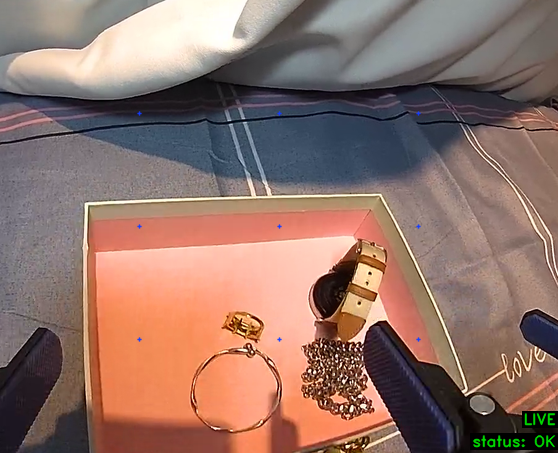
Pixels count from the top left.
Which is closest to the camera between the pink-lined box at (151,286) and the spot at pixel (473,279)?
The pink-lined box at (151,286) is nearer the lens.
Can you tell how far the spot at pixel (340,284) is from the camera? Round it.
Its depth is about 0.26 m.
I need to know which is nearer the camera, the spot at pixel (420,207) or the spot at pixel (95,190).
The spot at pixel (95,190) is closer to the camera.
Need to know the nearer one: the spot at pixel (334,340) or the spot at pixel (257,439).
I'd say the spot at pixel (257,439).
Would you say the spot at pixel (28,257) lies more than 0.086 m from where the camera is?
yes
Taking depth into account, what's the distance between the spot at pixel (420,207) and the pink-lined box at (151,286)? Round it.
Around 0.24 m, point to point.
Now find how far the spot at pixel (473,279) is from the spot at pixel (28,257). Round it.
Estimated: 0.35 m.
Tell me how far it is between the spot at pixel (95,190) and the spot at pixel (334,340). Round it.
Straight line: 0.20 m.
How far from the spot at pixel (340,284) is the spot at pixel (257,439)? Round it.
About 0.12 m apart.
